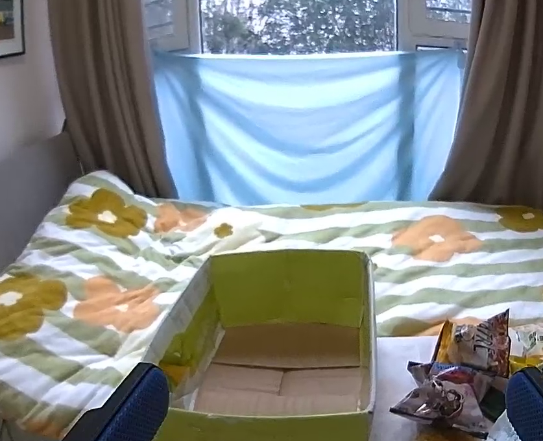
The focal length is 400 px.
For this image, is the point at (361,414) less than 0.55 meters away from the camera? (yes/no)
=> Yes.
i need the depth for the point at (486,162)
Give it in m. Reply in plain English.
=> Its depth is about 1.44 meters.
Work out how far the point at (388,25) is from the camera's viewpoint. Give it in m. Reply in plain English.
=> The point at (388,25) sits about 1.48 meters away.
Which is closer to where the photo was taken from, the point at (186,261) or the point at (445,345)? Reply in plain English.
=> the point at (445,345)
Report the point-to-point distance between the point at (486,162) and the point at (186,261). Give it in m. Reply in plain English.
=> 1.21 meters
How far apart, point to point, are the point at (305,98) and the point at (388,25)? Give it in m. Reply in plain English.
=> Close to 0.48 meters.
